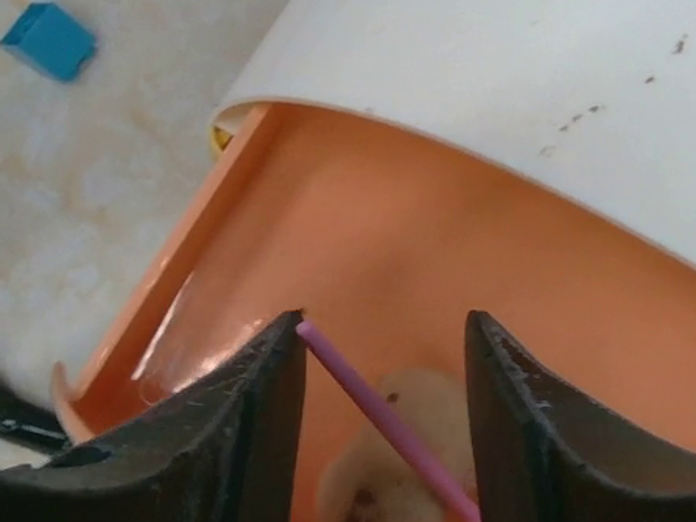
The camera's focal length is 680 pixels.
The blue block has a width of 42 millimetres.
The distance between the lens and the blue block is 355 millimetres.
